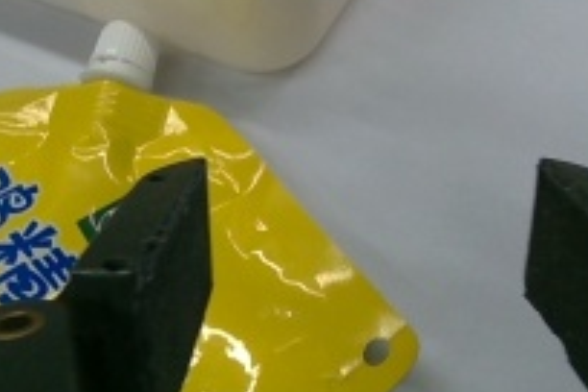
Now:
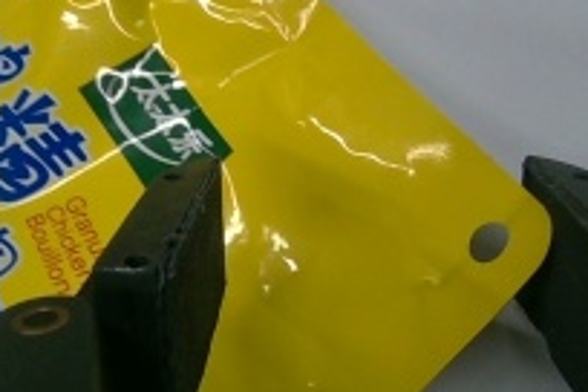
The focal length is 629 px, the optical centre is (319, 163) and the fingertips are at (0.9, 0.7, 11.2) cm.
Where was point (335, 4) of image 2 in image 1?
[276, 167]
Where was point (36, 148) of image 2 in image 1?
[39, 267]
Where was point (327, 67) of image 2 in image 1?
[269, 216]
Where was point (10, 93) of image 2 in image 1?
[21, 223]
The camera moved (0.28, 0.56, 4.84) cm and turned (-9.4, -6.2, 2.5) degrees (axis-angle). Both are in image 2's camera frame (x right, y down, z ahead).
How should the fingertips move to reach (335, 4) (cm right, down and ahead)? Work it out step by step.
Match in image 1: (276, 167)
Lens distortion: small
With the camera's turn undone = (276, 167) rotated by (9.4, 6.2, -2.5) degrees = (342, 63)
Parallax in y = 63 - 4 = 59 px
Pixels from centre = 63 - 163 = -100 px
Depth = (focal length × move down - pixels from centre × move ahead) / parallax = (629 × 0.56 - (-100) × 4.84) / 59 = (352.24 - (-484)) / 59 = 836.24 / 59 = 14.2 cm
Right of the camera = (x - centre x) × depth / focal length = (335 - 319) × 14.2 / 629 = 0.4 cm
Down from the camera = (y - centre y) × depth / focal length = (4 - 163) × 14.2 / 629 = -3.6 cm
From the fingertips = (right, down, depth) - fingertips = (0.4, -3.6, 14.2) - (0.9, 0.7, 11.2) = (-0.5, -4.3, 3.0) cm
Would closing now pinch that exact spot? no
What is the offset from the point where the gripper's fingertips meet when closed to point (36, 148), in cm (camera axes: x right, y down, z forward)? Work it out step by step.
Match in image 1: (39, 267)
Lens distortion: small
With the camera's turn undone = (39, 267) rotated by (9.4, 6.2, -2.5) degrees = (123, 171)
Parallax in x = 123 - 36 = 87 px
Pixels from centre = 123 - 319 = -196 px
Depth = (focal length × move right - pixels from centre × move ahead) / parallax = (629 × 0.28 - (-196) × 4.84) / 87 = (176.12 - (-948.64)) / 87 = 1124.76 / 87 = 12.9 cm
Right of the camera = (x - centre x) × depth / focal length = (36 - 319) × 12.9 / 629 = -5.8 cm
Down from the camera = (y - centre y) × depth / focal length = (148 - 163) × 12.9 / 629 = -0.3 cm
From the fingertips = (right, down, depth) - fingertips = (-5.8, -0.3, 12.9) - (0.9, 0.7, 11.2) = (-6.7, -1.0, 1.7) cm
Would closing now pinch that exact spot? no
